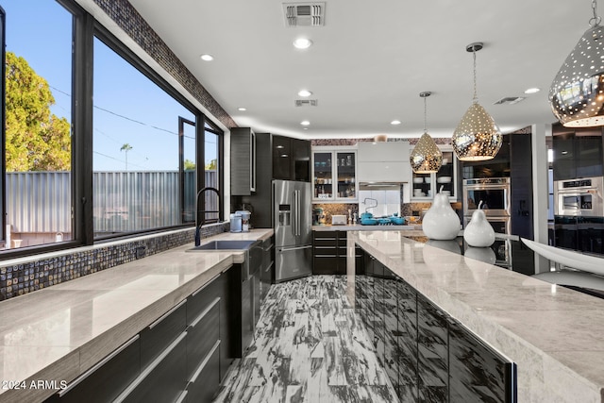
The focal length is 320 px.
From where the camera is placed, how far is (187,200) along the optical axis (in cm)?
366

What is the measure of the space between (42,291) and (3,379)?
0.92m

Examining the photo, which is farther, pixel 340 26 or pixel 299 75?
pixel 299 75

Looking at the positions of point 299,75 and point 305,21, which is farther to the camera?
point 299,75

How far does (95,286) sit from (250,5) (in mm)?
1978

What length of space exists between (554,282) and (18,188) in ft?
8.07

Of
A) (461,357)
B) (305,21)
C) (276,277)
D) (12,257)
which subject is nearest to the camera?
(461,357)

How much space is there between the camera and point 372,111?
4.74m

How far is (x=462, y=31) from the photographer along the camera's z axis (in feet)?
8.30

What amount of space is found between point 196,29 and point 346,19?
3.81 feet

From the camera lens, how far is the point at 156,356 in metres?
1.24

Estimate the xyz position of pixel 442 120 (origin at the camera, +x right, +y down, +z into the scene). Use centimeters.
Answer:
(231, -134, 525)

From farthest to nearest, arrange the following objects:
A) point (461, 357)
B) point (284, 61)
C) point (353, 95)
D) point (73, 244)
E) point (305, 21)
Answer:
1. point (353, 95)
2. point (284, 61)
3. point (305, 21)
4. point (73, 244)
5. point (461, 357)

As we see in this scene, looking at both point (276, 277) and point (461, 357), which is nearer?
point (461, 357)

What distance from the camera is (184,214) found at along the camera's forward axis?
3.54 metres

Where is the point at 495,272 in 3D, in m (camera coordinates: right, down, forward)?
(0.90, 0.33, 1.47)

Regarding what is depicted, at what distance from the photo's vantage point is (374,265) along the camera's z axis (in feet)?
8.61

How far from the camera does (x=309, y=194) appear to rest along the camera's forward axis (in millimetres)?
5969

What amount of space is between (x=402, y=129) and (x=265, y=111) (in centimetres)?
269

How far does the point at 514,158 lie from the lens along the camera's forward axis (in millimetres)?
5680

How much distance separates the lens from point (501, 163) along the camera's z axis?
5.74 meters

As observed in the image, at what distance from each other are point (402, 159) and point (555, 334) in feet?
18.6

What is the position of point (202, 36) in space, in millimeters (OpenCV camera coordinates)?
(-809, -1342, 2596)
